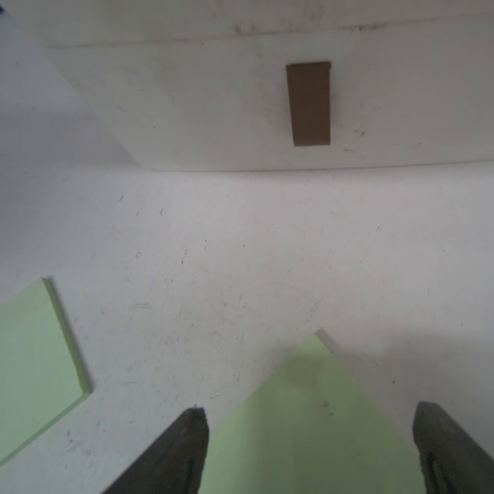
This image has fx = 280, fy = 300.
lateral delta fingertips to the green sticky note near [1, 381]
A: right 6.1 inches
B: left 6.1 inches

B

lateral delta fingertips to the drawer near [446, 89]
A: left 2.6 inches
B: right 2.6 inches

B

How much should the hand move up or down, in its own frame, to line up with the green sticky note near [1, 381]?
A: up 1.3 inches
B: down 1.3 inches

B

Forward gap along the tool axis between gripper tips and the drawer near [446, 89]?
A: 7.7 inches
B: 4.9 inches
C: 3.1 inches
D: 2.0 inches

C

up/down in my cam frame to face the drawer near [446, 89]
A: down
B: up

B

